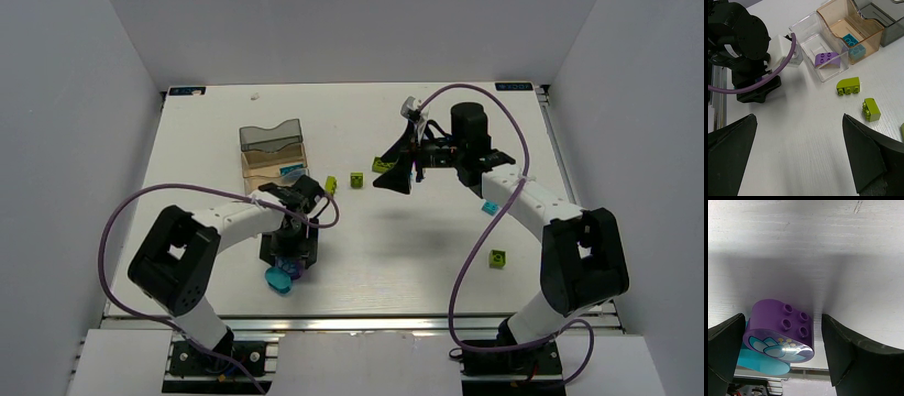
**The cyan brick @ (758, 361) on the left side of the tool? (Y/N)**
Y.

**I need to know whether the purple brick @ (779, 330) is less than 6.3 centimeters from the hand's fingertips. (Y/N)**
Y.

